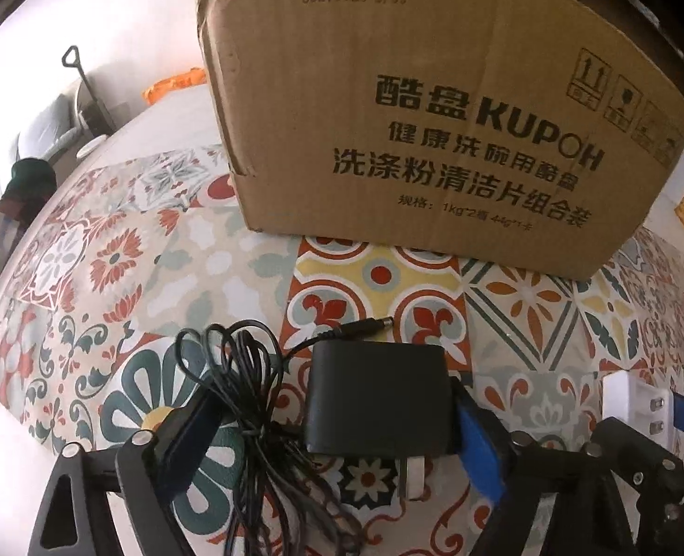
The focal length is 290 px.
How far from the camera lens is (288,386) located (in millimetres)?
114

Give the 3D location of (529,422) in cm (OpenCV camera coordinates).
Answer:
(9.1, 6.6, 10.3)

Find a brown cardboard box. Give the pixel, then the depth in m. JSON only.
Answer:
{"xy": [428, 124], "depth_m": 0.094}

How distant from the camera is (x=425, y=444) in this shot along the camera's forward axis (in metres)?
0.08

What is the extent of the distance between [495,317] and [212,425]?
142 millimetres

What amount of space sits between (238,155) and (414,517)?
0.17 meters

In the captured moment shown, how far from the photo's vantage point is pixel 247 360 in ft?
0.33

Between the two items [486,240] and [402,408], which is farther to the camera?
[486,240]

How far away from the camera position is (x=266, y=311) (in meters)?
0.14

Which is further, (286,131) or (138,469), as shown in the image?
(286,131)

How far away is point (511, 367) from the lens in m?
0.12

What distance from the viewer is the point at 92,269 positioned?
0.15m

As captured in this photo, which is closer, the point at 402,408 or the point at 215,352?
the point at 402,408

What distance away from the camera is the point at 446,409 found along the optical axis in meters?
0.09

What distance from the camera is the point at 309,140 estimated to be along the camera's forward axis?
0.11 m

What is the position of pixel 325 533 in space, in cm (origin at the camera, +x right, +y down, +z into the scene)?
(-0.5, 9.6, 7.7)

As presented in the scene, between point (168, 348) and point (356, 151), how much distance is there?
127 millimetres

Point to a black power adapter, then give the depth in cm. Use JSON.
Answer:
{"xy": [376, 400], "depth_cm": 8.7}

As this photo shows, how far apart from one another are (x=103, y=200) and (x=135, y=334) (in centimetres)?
18.4
